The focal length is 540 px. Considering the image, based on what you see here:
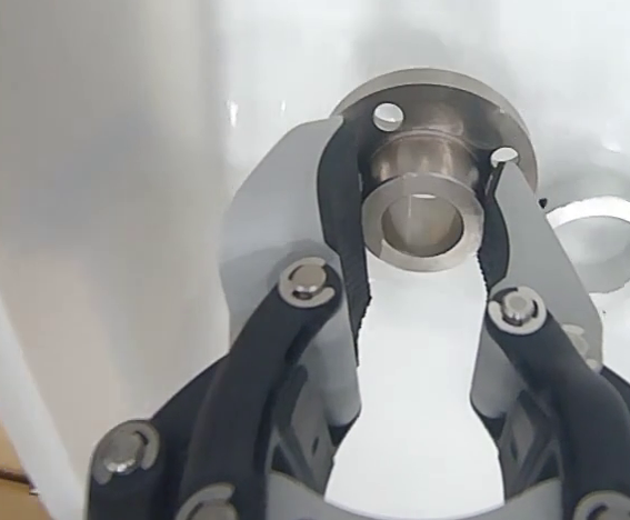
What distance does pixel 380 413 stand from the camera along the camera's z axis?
10.75 inches

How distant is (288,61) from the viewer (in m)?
0.16

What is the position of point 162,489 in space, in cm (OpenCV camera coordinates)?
(-2.0, 3.0, 7.9)

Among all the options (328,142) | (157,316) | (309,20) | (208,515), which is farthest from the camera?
(157,316)

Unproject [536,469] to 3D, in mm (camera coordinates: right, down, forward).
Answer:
(33, 31, 79)

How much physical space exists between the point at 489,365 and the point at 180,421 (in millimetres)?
49

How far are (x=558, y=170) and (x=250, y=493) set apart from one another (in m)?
0.14

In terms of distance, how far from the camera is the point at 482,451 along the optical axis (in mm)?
284

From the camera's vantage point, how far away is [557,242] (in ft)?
0.33

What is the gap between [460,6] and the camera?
134 mm

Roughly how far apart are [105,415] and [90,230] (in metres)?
0.05

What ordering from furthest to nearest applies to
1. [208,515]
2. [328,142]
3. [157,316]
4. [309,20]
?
[157,316] > [309,20] > [328,142] > [208,515]

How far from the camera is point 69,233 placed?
4.91 inches

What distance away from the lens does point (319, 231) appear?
0.10 meters

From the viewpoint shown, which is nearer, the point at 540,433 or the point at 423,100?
the point at 540,433

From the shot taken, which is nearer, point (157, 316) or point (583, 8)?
point (583, 8)

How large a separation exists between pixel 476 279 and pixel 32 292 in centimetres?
14.5

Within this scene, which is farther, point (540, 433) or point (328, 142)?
point (328, 142)

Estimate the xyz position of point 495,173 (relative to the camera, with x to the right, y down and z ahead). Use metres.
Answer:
(0.042, -0.020, 0.121)

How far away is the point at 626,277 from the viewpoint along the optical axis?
0.561ft

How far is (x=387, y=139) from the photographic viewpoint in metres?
0.12

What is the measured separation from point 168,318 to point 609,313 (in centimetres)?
16.2

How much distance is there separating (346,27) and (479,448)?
0.747 feet
